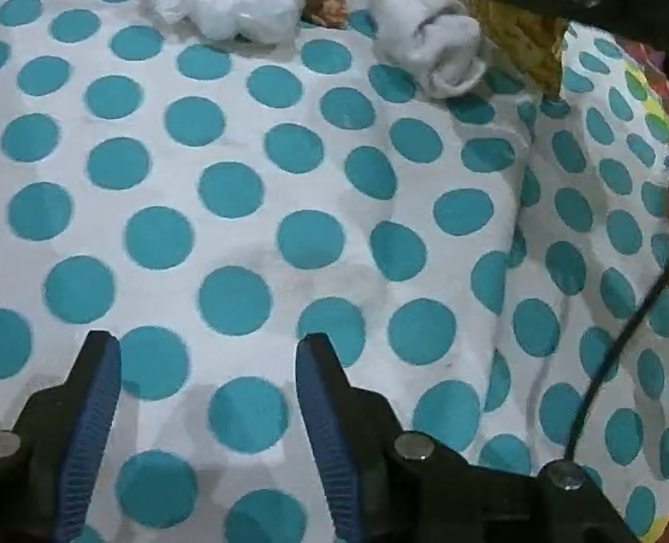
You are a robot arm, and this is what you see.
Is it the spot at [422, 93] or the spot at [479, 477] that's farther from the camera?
spot at [422, 93]
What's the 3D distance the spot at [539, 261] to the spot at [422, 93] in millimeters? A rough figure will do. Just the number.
92
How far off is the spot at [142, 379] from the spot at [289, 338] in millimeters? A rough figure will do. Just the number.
48
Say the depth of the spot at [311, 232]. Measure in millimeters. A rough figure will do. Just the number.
187
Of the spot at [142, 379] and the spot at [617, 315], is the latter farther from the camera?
yes
